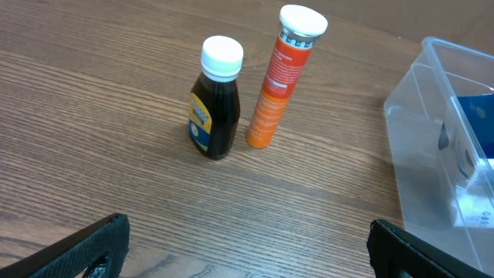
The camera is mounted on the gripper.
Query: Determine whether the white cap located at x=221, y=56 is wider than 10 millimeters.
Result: yes
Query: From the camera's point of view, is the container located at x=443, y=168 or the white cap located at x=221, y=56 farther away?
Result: the container
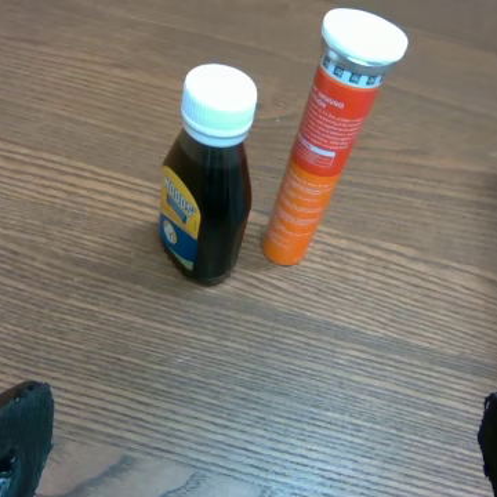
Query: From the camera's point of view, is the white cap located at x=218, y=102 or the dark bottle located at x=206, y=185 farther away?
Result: the dark bottle
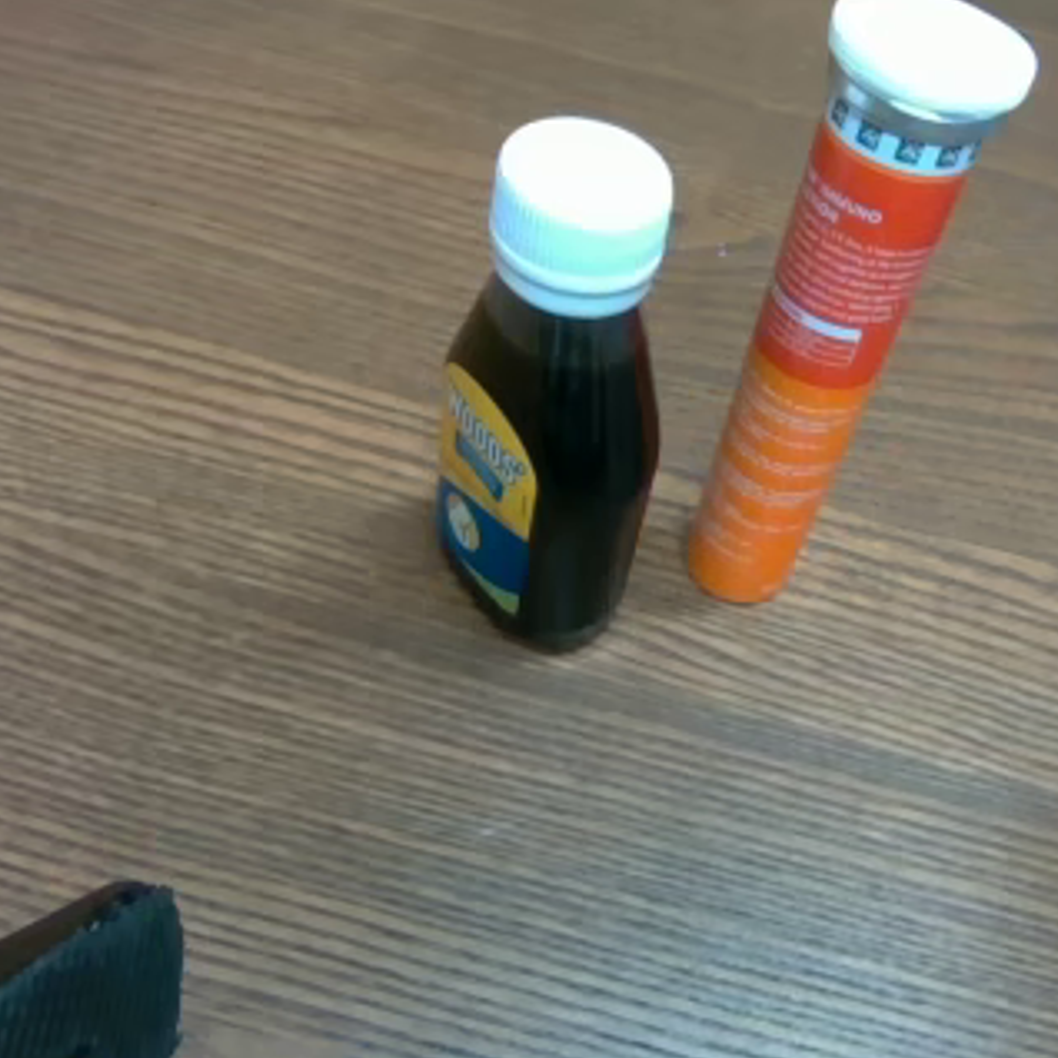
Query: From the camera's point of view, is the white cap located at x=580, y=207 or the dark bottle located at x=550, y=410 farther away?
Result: the dark bottle
